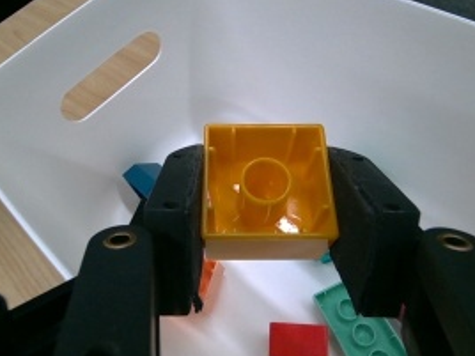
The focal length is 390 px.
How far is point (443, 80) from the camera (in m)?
0.189
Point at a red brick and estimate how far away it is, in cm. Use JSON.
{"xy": [298, 346], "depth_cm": 20.9}
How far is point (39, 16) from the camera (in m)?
0.490
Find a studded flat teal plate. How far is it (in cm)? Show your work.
Location: (360, 330)
Edge pixels: (342, 348), (389, 322)
Apparent span = √((389 - 342)² + (348 - 322)²) = 54 px
Physical span ≈ 3.0 cm
Depth = focal length × physical span / apparent span = 390 × 3.0 / 54 = 21.7 cm
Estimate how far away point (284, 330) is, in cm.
21.4
